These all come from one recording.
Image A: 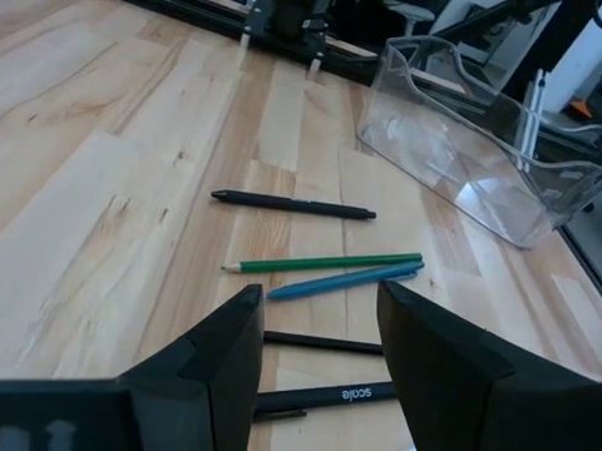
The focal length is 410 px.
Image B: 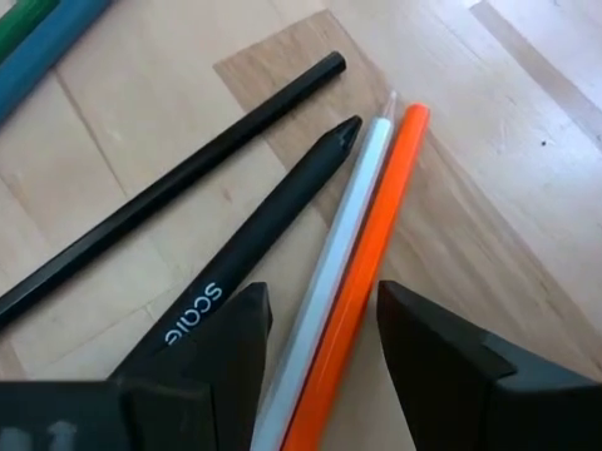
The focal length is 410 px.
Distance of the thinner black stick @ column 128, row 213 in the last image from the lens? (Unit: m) 0.102 m
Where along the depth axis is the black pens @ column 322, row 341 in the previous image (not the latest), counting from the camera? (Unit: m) 0.251 m
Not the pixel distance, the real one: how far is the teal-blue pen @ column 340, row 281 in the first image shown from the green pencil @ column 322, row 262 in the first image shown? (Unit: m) 0.020 m
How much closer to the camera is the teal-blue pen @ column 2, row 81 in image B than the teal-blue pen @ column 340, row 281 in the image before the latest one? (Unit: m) 0.186 m
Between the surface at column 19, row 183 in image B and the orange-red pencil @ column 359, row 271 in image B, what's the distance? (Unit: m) 0.093 m
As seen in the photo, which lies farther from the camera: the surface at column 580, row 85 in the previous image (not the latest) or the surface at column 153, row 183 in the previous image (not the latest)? the surface at column 580, row 85 in the previous image (not the latest)
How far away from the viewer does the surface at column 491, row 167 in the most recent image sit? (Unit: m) 0.123 m
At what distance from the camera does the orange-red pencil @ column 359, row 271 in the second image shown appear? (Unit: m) 0.104 m
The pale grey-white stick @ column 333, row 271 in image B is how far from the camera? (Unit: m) 0.105 m
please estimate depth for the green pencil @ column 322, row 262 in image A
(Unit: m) 0.302 m
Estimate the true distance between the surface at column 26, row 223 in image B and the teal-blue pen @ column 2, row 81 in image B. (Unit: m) 0.041 m
